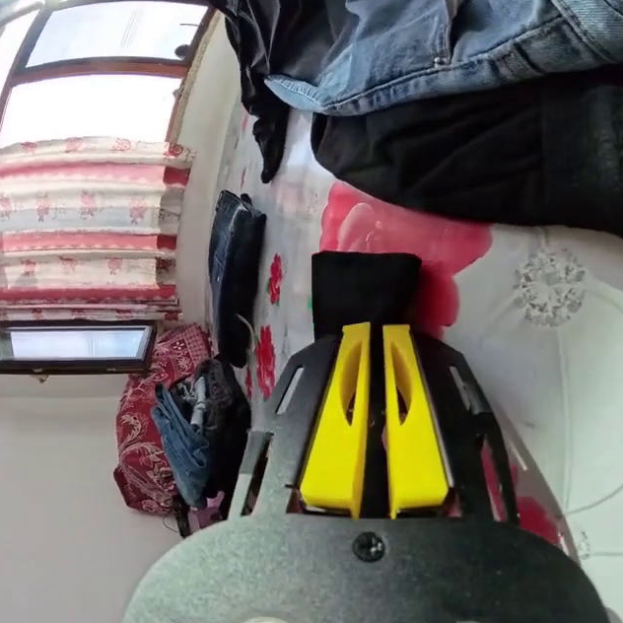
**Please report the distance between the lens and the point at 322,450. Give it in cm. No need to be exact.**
7 centimetres

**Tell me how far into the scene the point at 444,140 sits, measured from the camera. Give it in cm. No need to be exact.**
11 centimetres

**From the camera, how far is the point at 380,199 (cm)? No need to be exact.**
20 centimetres

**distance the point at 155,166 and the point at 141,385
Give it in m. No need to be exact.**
1.29 metres

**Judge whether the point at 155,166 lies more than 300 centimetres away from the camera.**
no

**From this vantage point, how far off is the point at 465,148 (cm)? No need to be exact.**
10 centimetres

